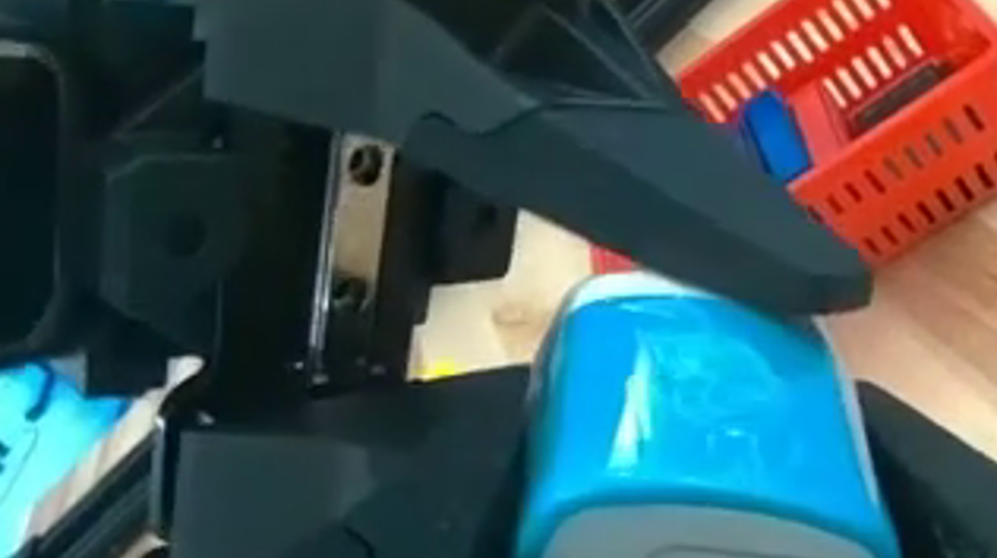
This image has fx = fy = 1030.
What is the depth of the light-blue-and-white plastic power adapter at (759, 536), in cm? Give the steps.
Actual size ~ 2.7 cm
Endpoints: (525, 507), (897, 553)
Size in the image = sqrt((897 - 525)**2 + (553 - 507)**2) = 375 px
Depth = focal length * actual size / size in the image = 1030 * 2.7 / 375 = 7.4 cm
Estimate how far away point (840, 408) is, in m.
0.084
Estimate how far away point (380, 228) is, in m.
0.153
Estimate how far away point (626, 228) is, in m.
0.102
